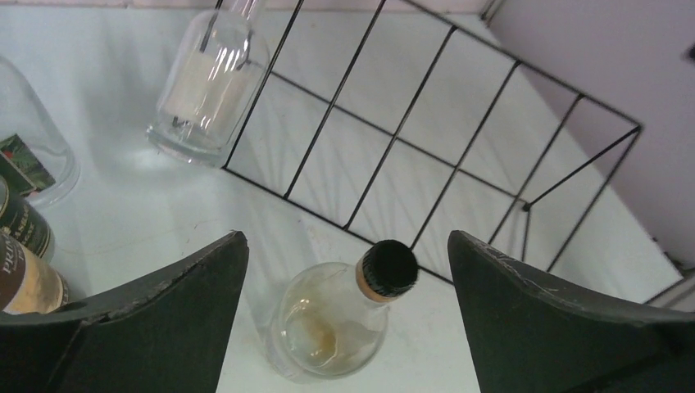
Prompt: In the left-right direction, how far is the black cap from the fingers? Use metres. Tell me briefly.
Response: It comes to 0.022 meters right.

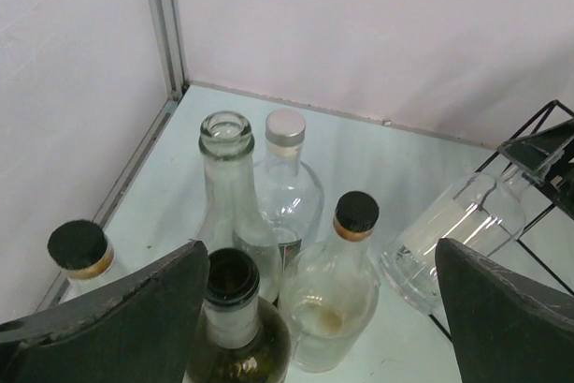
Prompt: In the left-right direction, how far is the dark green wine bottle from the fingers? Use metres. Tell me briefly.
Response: It comes to 0.050 meters left.

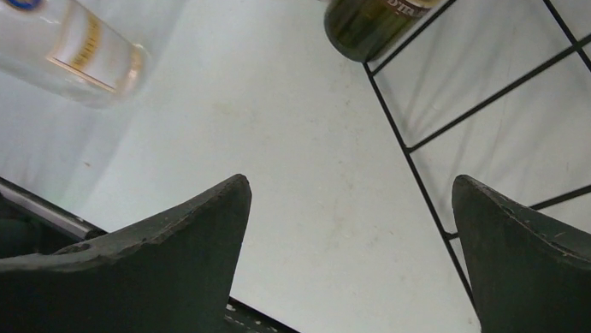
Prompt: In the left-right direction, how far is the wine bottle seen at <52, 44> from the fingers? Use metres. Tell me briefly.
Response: It comes to 0.250 meters left.

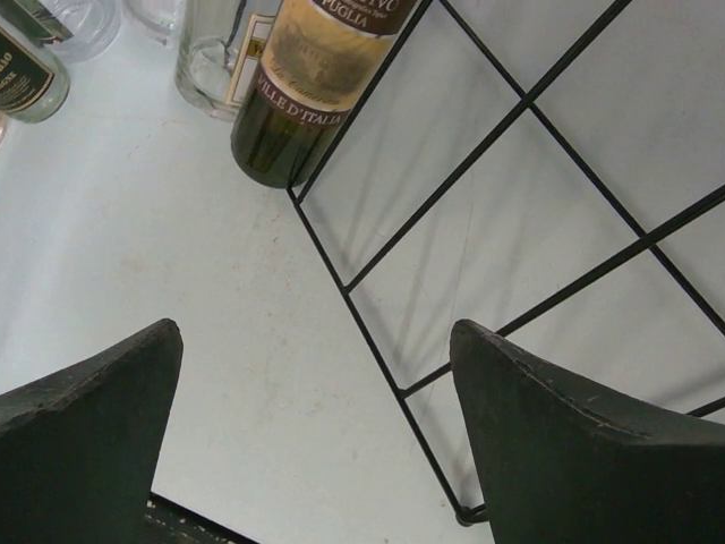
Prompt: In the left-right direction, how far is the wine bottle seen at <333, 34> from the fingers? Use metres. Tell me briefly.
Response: It comes to 0.011 meters right.

